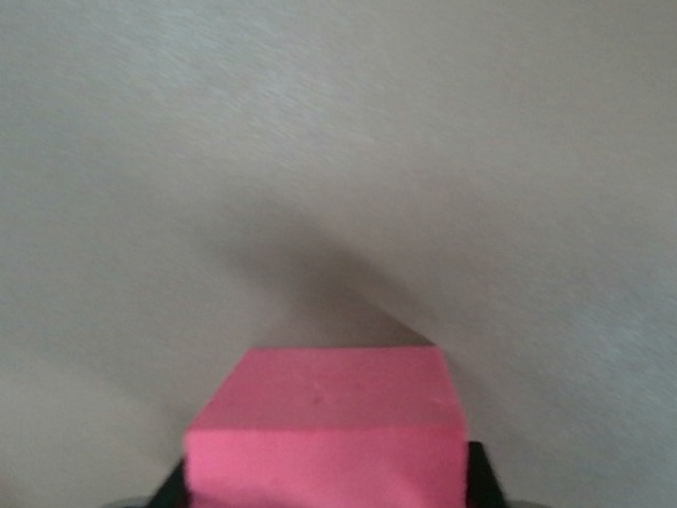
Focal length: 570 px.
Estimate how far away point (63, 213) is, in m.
0.173
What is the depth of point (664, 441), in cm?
18.5
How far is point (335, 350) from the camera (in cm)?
17.7
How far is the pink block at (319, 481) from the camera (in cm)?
12.6
